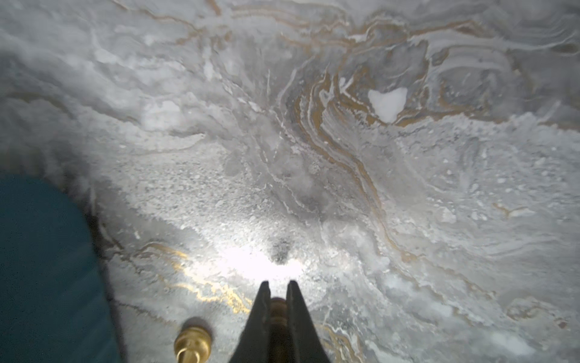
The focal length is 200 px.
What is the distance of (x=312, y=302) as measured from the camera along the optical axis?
13.8 centimetres

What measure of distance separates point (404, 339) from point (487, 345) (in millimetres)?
62

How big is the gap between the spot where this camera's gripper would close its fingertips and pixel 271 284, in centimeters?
4.4

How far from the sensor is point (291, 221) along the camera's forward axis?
0.421 feet

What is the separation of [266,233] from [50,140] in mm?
140

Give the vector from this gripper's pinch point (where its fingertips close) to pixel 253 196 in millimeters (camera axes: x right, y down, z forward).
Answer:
(-18, -40, 31)

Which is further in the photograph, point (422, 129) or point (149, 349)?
point (149, 349)

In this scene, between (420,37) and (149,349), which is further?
(149,349)

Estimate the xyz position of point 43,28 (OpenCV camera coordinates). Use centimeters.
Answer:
(-13.0, -7.6, 11.1)

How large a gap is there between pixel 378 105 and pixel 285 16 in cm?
6.9

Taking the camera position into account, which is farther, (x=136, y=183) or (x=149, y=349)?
(x=149, y=349)

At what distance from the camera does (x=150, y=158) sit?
0.402 ft

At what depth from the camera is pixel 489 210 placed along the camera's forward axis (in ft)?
0.420

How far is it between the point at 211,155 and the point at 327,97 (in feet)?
0.247

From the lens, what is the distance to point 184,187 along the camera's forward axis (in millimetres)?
125

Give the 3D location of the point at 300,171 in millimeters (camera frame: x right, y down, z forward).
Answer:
(12, -4, 123)

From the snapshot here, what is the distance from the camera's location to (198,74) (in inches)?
4.51

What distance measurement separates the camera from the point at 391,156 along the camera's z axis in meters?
0.122

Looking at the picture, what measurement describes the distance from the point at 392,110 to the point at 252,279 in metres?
0.132

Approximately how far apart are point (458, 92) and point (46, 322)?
239mm

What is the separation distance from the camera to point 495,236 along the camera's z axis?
0.431 ft

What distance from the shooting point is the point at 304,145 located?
0.396 feet

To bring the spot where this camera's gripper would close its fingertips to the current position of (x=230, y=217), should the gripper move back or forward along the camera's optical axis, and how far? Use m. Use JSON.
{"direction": "forward", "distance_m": 0.033}

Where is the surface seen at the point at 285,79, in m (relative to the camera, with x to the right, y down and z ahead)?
(0.002, -0.052, 0.115)

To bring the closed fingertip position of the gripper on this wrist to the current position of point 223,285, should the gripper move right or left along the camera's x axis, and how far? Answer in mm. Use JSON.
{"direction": "left", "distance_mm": 40}
